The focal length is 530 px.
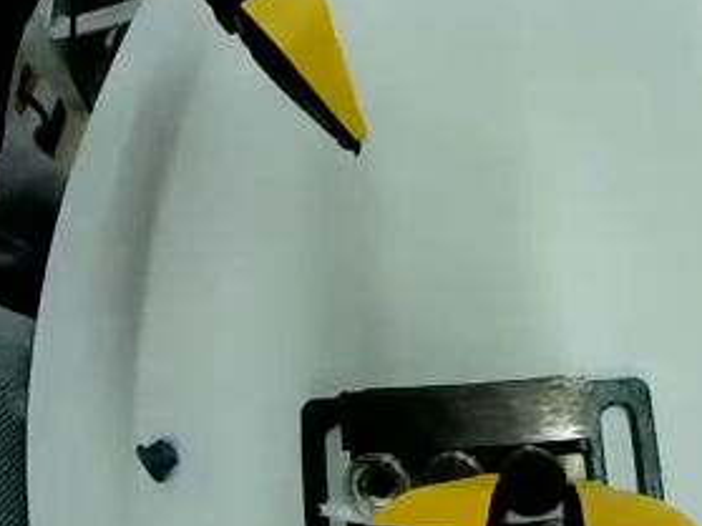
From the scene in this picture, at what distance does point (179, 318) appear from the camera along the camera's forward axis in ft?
0.836

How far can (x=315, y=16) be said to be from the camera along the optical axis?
124 mm

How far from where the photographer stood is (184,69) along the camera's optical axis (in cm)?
32.2

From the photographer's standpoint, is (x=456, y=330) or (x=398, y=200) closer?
(x=456, y=330)

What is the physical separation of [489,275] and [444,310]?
0.079 ft

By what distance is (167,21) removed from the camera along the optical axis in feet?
1.153

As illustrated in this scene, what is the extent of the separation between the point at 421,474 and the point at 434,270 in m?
0.096

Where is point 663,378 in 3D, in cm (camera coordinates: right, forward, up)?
(11.9, 18.0, -4.8)

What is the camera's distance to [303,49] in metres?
0.125

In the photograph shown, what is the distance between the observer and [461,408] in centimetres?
16.0

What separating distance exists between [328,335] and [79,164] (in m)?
0.217

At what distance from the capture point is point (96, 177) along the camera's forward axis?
0.310m

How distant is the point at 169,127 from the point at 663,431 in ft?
0.990

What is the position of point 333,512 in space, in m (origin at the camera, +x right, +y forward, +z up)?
(-0.010, 0.163, -0.081)

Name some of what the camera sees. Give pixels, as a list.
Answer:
- dark stopper (527,474)

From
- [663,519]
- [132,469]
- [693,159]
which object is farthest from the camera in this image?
[132,469]

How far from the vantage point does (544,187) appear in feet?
0.736

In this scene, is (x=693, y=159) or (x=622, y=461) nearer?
(x=622, y=461)
